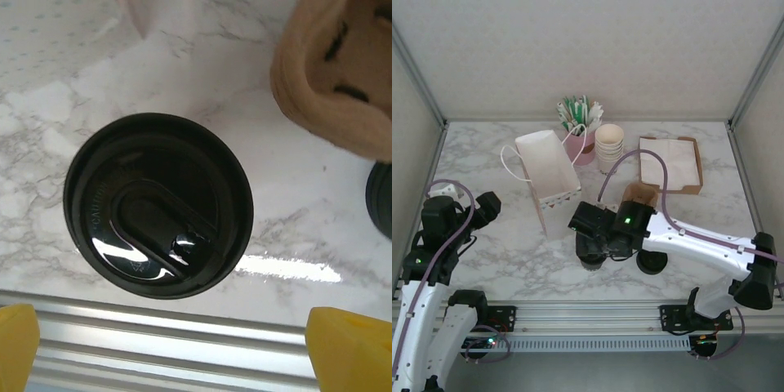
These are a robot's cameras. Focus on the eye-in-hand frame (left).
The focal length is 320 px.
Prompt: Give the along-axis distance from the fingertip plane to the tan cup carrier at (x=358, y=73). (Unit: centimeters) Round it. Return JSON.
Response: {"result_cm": 13}

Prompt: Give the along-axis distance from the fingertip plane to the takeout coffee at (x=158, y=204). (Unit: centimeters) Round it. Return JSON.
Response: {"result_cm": 5}

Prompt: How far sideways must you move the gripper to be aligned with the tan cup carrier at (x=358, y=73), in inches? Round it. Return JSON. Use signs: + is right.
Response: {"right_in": 4}

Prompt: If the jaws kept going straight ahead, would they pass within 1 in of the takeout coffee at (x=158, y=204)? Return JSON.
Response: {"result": true}

